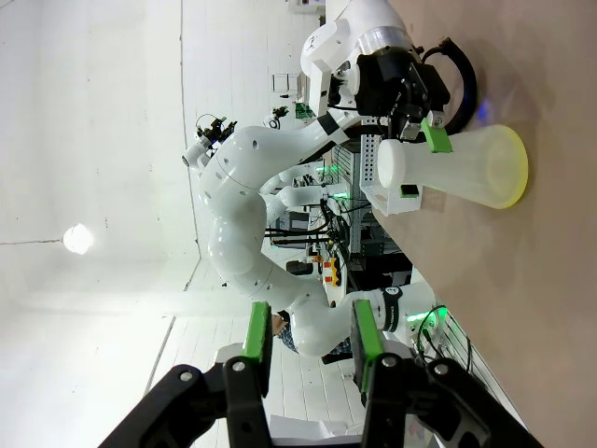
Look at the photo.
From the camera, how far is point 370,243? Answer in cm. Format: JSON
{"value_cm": 212.7}
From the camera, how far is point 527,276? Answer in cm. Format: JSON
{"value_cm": 33.3}
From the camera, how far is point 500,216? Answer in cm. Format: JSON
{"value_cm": 38.7}
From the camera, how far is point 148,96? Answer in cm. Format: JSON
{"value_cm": 376.7}
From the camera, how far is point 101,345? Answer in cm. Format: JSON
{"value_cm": 329.5}
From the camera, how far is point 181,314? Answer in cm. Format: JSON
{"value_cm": 390.8}
